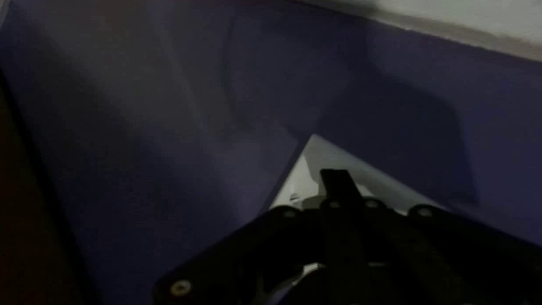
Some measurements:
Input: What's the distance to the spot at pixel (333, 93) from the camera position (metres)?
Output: Roughly 0.194 m
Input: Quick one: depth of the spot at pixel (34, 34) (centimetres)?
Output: Roughly 62.1 cm
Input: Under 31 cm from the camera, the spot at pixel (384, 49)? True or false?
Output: True
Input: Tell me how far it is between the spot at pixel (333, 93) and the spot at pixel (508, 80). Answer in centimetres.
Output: Roughly 8.5 cm
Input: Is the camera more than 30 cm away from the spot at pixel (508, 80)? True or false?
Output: False
